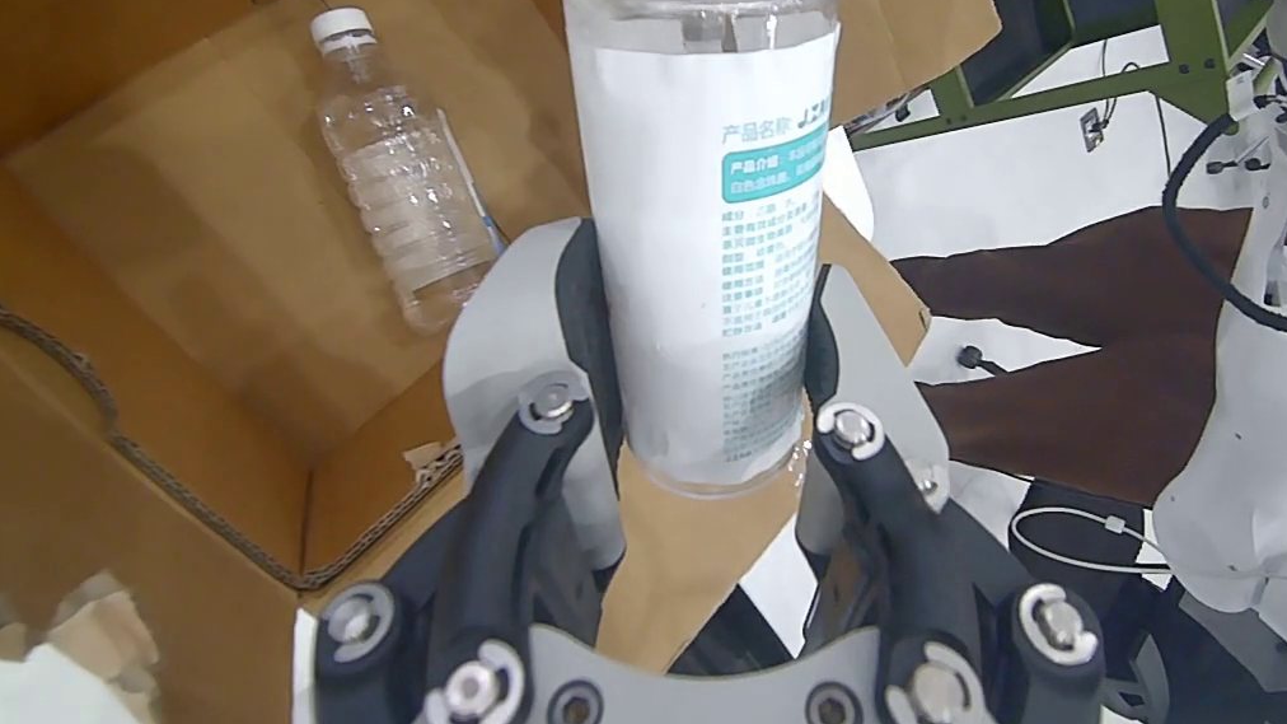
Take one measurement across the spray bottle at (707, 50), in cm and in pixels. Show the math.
Real span ~ 3.7 cm
Edge pixels: (569, 50), (836, 50)
Span in pixels = 836 - 569 = 267 px
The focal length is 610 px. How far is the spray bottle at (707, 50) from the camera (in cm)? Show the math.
Distance from the camera = focal length * real span / span in pixels = 610 * 3.7 / 267 = 8.5 cm
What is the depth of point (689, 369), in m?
0.103
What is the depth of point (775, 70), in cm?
7.9
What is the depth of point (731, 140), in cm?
8.3
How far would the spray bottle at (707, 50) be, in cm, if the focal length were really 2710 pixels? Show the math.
Distance from the camera = focal length * real span / span in pixels = 2710 * 3.7 / 267 = 37.6 cm
